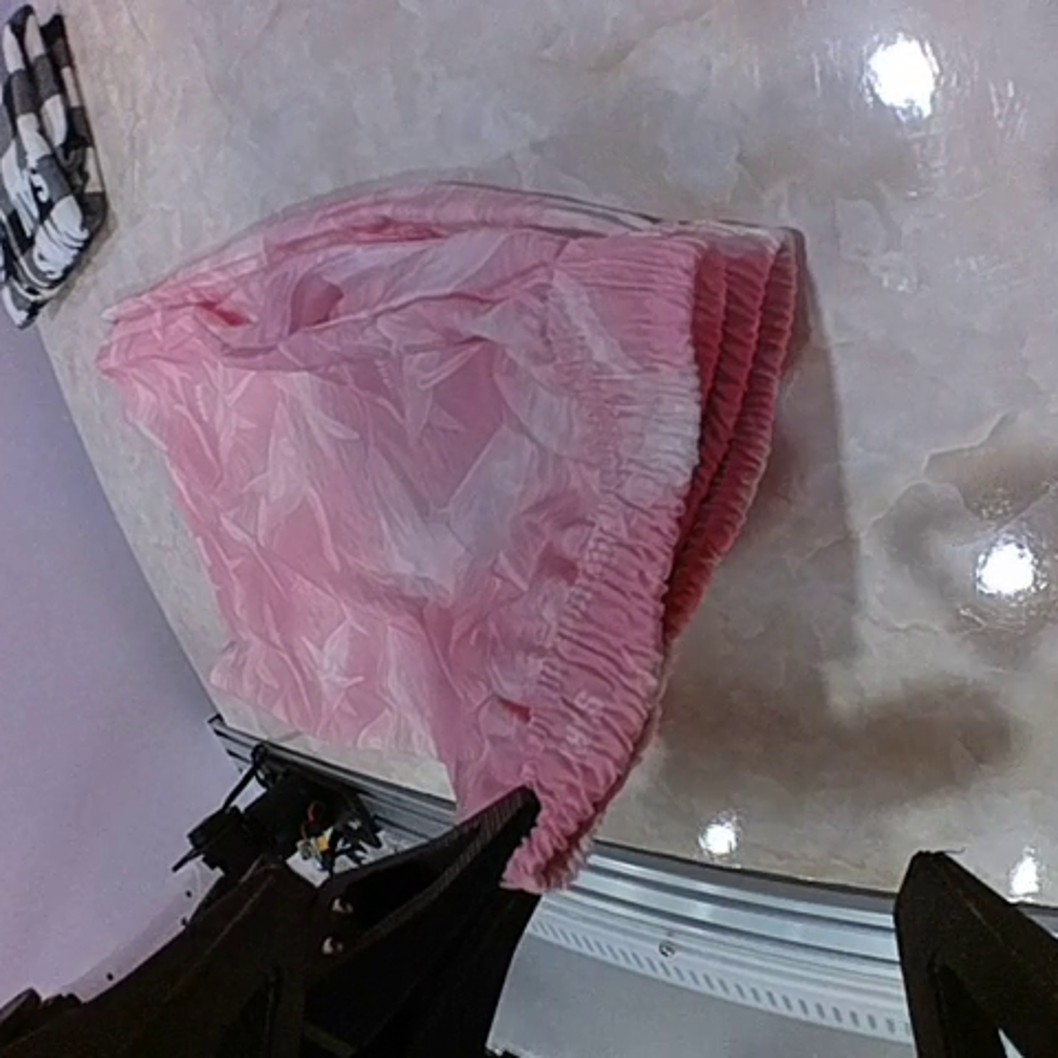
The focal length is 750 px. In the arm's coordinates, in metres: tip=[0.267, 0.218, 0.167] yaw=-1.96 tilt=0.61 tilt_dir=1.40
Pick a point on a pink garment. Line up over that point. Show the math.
Pink garment: at (426, 402)
Spot straight below the gripper: (910, 458)
Error right in the image ≈ -0.179 m
Error up in the image ≈ -0.016 m (measured parallel to the ground, though from here the point appears above the landing spot)
Image right, in the arm's axes = (cos(yaw), sin(yaw)) = (cos(-1.96), sin(-1.96)) = (-0.379, -0.925)
Image up, in the arm's axes = (-sin(yaw), cos(yaw)) = (0.925, -0.379)
Move = error right · image right + error up · image up = -0.179 · (-0.379, -0.925) + (-0.016) · (0.925, -0.379) = (0.053, 0.172) m
Goal = tip + move = (0.267, 0.218) + (0.053, 0.172) = (0.320, 0.390) m
Length of the move = √(0.053² + 0.172²) = 0.180 m
Already lined up (within 0.02 m)? 0.180 ≥ 0.02, so no
